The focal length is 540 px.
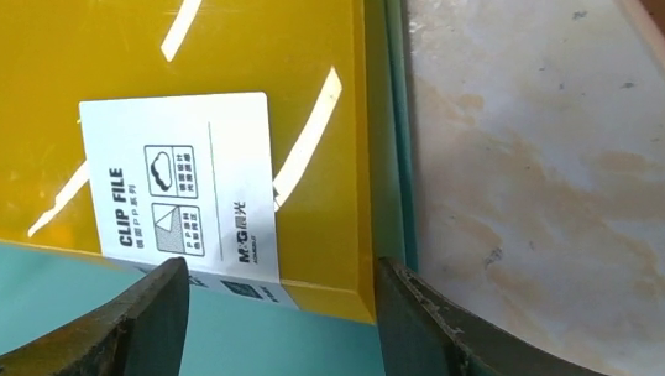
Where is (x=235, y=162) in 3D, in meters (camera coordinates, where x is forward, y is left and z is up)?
(0.153, 0.028, 0.007)

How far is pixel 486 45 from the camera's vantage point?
0.445 feet

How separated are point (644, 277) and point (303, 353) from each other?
0.340 feet

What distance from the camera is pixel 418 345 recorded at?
4.00 inches

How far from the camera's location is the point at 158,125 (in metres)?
0.162

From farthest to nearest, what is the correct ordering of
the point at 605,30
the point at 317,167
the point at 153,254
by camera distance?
1. the point at 153,254
2. the point at 317,167
3. the point at 605,30

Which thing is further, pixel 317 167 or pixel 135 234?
pixel 135 234

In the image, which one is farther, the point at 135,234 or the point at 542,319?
the point at 135,234

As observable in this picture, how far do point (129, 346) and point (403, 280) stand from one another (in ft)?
0.206

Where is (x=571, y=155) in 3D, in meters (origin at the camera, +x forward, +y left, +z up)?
(0.135, -0.058, 0.008)

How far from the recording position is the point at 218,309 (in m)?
0.191

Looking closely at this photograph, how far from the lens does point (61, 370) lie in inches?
2.78

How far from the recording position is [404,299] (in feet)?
0.371

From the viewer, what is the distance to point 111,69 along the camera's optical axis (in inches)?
6.77

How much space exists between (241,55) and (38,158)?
3.91 inches

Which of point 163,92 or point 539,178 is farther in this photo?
point 163,92

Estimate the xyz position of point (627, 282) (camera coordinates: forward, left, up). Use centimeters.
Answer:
(13.8, -7.4, -2.4)

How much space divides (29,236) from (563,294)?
0.618 ft

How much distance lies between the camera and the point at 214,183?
156mm

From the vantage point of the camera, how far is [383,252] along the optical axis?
15.1 centimetres

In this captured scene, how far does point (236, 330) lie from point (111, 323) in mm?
101

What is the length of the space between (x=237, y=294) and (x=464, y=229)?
0.236ft

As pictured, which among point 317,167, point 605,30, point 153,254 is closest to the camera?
point 605,30
